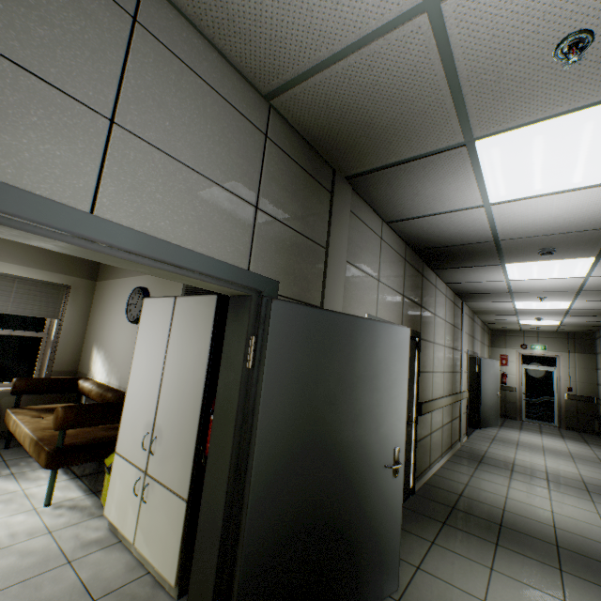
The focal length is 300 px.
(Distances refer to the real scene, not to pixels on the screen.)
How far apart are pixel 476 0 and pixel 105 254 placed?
185cm

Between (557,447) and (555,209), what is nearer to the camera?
(555,209)

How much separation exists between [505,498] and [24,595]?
5.29m

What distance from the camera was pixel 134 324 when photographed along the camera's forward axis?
4320mm

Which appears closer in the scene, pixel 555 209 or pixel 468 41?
pixel 468 41

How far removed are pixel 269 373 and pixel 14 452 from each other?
4.68m

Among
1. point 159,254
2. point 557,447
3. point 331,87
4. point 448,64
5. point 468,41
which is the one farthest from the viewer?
point 557,447

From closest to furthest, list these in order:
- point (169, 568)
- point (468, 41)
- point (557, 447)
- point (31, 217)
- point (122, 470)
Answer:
1. point (31, 217)
2. point (468, 41)
3. point (169, 568)
4. point (122, 470)
5. point (557, 447)

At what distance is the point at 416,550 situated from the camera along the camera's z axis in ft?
9.39

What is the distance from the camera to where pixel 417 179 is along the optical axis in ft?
8.39

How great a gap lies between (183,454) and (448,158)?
295cm

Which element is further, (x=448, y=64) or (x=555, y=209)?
(x=555, y=209)

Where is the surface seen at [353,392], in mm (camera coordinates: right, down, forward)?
(379, 655, 2148)

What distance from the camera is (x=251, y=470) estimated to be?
64.4 inches

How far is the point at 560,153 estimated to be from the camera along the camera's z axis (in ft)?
6.84

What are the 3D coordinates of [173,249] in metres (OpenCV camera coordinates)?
(-0.58, -0.23, 1.38)

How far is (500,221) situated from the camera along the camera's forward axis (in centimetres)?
312

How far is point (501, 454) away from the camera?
21.1ft

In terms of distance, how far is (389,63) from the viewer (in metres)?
1.57

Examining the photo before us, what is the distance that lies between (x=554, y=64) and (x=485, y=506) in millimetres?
4706

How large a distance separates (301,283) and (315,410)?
2.89ft

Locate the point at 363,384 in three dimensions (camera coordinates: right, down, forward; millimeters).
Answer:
(468, 621, 2219)

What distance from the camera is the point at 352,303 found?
9.21ft
